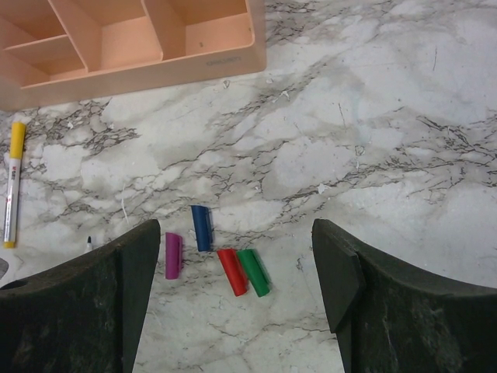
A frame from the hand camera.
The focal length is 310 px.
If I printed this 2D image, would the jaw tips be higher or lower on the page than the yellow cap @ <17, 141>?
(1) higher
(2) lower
(2) lower
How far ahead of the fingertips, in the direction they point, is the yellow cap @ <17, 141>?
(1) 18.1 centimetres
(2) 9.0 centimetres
(1) 18.1 centimetres
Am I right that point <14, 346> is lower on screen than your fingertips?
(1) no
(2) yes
(2) yes
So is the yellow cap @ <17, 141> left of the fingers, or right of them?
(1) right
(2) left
(2) left
